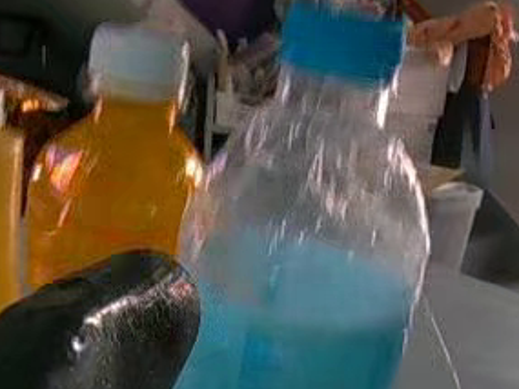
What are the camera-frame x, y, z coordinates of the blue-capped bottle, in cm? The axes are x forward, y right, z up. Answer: (16.7, -0.9, 0.3)
